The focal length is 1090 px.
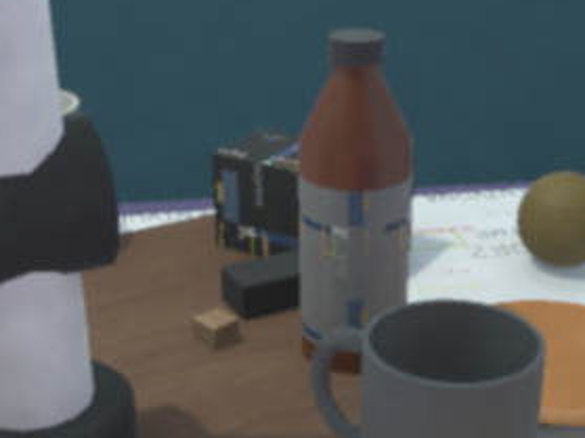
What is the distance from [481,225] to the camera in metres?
0.840

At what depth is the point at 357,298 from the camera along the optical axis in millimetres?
616

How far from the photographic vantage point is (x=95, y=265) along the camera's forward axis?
1.681 ft

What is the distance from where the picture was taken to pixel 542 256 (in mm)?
748

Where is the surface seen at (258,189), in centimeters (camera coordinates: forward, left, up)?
(77.1, 2.3, 2.0)

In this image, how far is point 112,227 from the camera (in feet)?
1.633

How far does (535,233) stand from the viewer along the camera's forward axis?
74.1cm

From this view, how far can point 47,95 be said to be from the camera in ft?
1.577

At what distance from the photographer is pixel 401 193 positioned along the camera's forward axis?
0.604 metres

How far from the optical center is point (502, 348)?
51.3 centimetres
